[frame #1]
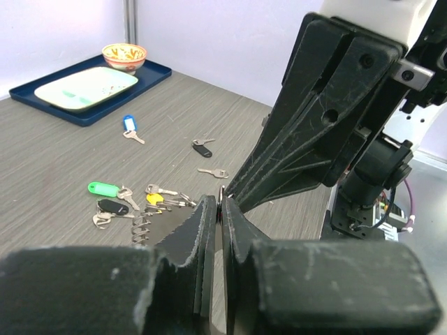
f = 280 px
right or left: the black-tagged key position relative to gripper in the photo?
left
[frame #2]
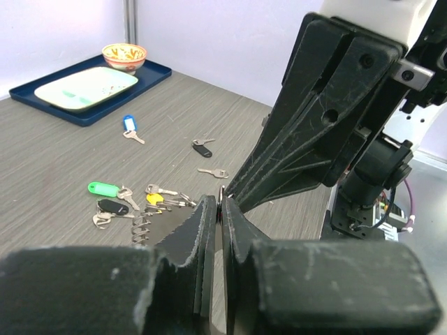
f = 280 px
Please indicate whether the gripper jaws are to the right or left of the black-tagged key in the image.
right
